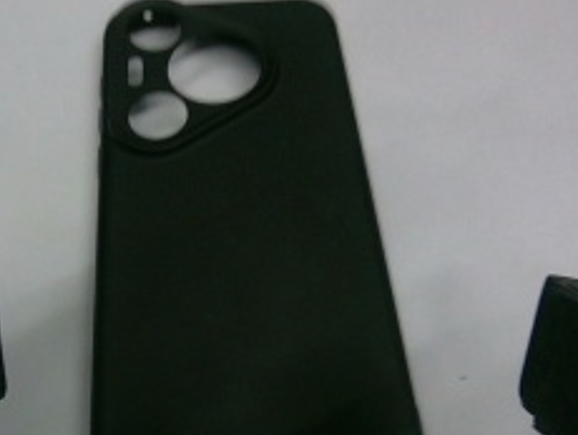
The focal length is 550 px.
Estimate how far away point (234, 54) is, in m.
0.172
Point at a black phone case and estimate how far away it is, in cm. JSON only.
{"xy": [257, 431], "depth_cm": 12.4}
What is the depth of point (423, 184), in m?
0.160
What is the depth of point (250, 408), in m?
0.126
